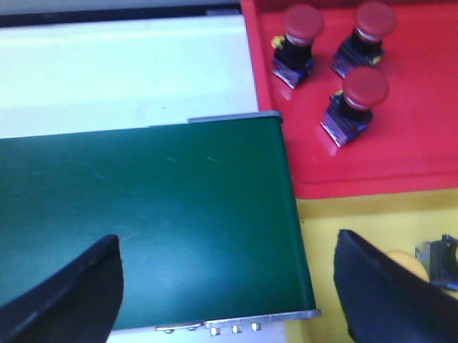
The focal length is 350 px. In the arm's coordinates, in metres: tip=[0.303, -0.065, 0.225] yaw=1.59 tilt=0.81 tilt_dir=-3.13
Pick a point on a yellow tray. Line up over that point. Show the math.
Yellow tray: pixel (358, 215)
Where the gripper would land: (234, 300)
Gap right in the image ≈ 0.119 m
Gap up in the image ≈ 0.078 m
Image right, in the arm's axes = (cos(yaw), sin(yaw)) = (cos(1.59), sin(1.59)) = (-0.019, 1.000)
Image up, in the arm's axes = (-sin(yaw), cos(yaw)) = (-1.000, -0.019)
Move = gap right × image right + gap up × image up = 0.119 × (-0.019, 1.000) + 0.078 × (-1.000, -0.019) = (-0.080, 0.118) m
New position = tip + move = (0.303, -0.065) + (-0.080, 0.118) = (0.223, 0.053) m
Length of the move = √((-0.080)² + 0.118²) = 0.143 m
Lined up before moving (within 0.02 m)? 0.143 ≥ 0.02, so no
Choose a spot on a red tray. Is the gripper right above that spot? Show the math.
Red tray: pixel (401, 136)
Where the gripper would land: (234, 300)
Gap right in the image ≈ 0.175 m
Gap up in the image ≈ 0.160 m
Image right, in the arm's axes = (cos(yaw), sin(yaw)) = (cos(1.59), sin(1.59)) = (-0.019, 1.000)
Image up, in the arm's axes = (-sin(yaw), cos(yaw)) = (-1.000, -0.019)
Move = gap right × image right + gap up × image up = 0.175 × (-0.019, 1.000) + 0.160 × (-1.000, -0.019) = (-0.163, 0.172) m
New position = tip + move = (0.303, -0.065) + (-0.163, 0.172) = (0.140, 0.107) m
Length of the move = √((-0.163)² + 0.172²) = 0.237 m
Lined up (within 0.02 m)? 0.237 ≥ 0.02, so no
